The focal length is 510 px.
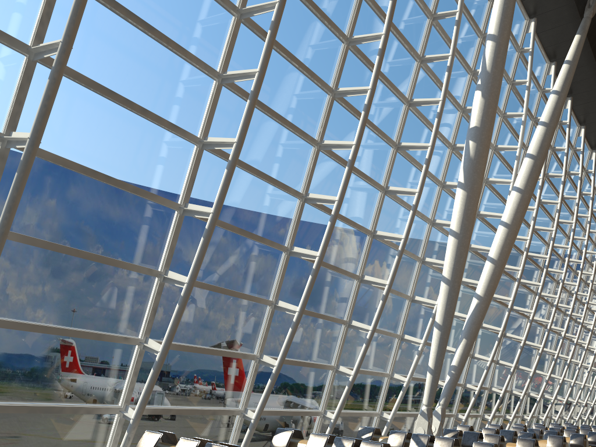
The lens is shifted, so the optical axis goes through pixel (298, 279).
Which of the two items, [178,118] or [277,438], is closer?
[178,118]

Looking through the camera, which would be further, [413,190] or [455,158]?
[455,158]

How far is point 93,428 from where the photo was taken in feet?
25.8

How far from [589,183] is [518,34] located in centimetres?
1258

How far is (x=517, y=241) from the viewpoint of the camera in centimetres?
1998

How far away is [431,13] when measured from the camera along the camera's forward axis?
1252 centimetres

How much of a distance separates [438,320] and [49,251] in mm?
8964

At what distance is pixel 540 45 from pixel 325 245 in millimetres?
13834

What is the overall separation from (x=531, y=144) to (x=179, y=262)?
11.6 meters

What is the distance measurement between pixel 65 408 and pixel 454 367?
32.4 feet

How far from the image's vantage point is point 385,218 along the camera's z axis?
504 inches

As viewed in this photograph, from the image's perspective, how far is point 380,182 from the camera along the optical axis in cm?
1235

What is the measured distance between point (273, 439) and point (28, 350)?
15.4 feet

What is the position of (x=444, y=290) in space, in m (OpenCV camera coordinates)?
(3.57, 0.27, 12.45)

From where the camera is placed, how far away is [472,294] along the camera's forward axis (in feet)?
58.0

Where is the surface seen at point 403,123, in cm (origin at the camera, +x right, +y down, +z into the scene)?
(255, -379, 1247)

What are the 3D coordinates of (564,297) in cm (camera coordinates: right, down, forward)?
(1380, 93, 2653)

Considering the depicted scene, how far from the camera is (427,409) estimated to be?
12.9 meters

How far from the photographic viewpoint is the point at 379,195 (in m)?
12.4

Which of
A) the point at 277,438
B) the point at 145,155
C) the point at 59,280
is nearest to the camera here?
the point at 59,280

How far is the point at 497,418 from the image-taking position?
72.4 ft

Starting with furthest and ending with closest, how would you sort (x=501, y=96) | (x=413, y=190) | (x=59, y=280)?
(x=501, y=96) → (x=413, y=190) → (x=59, y=280)

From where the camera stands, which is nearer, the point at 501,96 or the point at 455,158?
the point at 455,158
